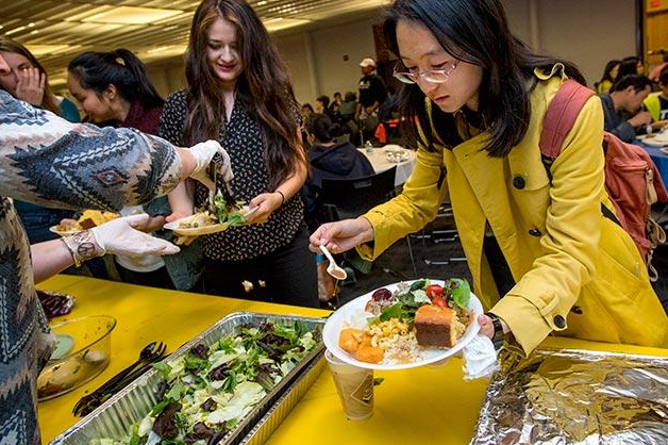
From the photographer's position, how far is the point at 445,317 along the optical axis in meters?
1.00

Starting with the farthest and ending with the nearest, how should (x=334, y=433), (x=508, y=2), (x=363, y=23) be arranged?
(x=363, y=23) > (x=508, y=2) > (x=334, y=433)

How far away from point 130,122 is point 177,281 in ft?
2.63

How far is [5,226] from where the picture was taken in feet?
2.76

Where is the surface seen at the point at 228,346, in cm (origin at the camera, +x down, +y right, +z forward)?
(34, -29, 138)

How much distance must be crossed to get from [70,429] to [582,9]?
11857mm

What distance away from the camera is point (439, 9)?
1.00 metres

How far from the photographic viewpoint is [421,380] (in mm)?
1206

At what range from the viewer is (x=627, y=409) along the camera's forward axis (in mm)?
938

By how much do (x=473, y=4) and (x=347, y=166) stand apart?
3.14 m

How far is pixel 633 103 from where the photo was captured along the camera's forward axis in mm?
4410

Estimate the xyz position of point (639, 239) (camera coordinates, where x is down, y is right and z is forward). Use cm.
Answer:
(5, 94, 150)

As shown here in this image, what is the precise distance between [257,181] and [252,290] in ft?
1.43

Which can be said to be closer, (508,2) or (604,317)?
(604,317)

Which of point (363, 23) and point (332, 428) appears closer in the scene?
point (332, 428)

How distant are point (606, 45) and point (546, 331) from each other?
11.2 m

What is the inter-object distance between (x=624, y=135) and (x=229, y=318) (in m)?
3.74

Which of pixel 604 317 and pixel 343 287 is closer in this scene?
pixel 604 317

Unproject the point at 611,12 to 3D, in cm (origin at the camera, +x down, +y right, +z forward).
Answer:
(-434, 573, 986)

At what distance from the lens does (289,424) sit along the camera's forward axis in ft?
3.77

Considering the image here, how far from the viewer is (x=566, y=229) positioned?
109cm

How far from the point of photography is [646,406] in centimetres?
94

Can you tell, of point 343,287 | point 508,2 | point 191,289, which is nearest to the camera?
point 191,289
